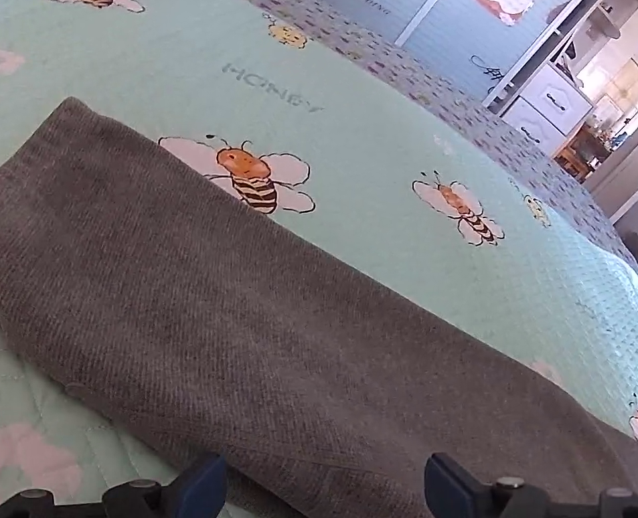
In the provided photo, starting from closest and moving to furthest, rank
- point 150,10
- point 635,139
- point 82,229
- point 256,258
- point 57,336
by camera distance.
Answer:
1. point 57,336
2. point 82,229
3. point 256,258
4. point 150,10
5. point 635,139

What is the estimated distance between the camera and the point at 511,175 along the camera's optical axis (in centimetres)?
96.7

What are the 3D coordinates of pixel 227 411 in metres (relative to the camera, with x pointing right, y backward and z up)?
(-0.036, -0.185, -0.059)

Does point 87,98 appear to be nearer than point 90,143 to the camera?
No

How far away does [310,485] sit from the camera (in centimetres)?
18.1

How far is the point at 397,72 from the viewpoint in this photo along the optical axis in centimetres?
111.1

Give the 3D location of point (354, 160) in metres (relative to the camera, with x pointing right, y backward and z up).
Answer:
(0.037, -0.527, 0.107)

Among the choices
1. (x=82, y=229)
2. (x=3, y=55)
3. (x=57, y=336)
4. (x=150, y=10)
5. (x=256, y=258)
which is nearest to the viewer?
(x=57, y=336)

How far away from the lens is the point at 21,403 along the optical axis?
159mm

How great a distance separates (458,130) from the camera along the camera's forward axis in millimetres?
1001

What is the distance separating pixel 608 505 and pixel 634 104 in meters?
3.755

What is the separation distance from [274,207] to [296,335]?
150mm

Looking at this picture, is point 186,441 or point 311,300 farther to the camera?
point 311,300

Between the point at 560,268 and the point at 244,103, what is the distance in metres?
0.528

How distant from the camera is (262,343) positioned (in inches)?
8.80

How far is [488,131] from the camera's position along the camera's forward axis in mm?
1234

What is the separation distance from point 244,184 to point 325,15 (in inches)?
40.11

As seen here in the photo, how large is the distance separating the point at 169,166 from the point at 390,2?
7.368 feet

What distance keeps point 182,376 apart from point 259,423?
36 millimetres

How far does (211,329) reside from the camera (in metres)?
0.213

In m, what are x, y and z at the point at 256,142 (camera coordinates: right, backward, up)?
(-0.055, -0.432, 0.105)

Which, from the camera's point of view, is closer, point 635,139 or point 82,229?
point 82,229

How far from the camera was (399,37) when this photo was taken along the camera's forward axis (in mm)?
2226
